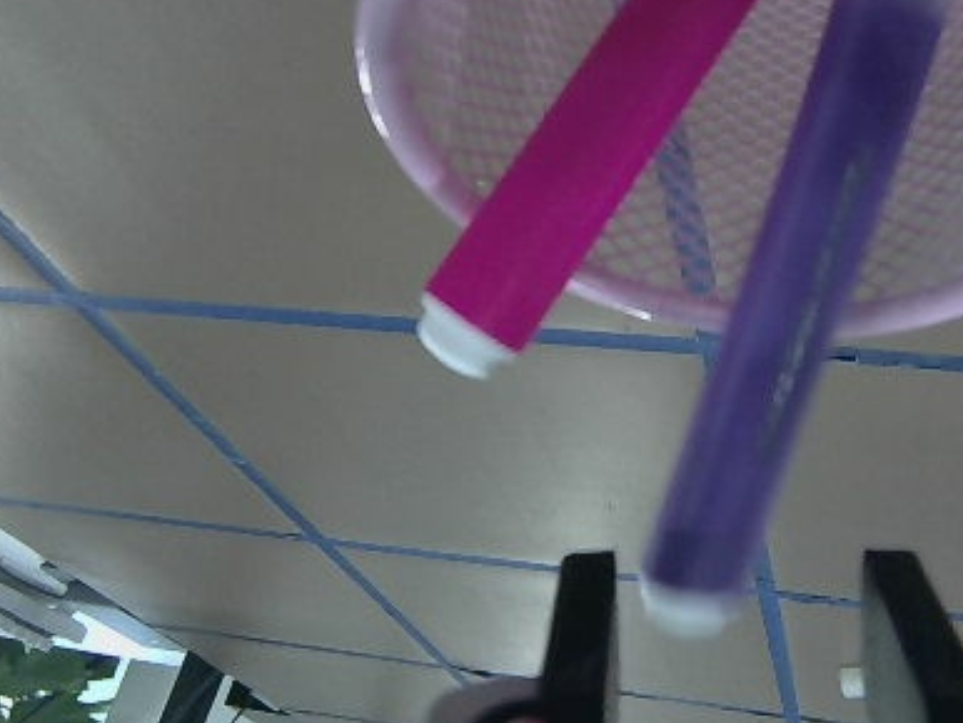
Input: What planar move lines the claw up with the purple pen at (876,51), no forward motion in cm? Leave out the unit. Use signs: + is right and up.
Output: (2, 8)
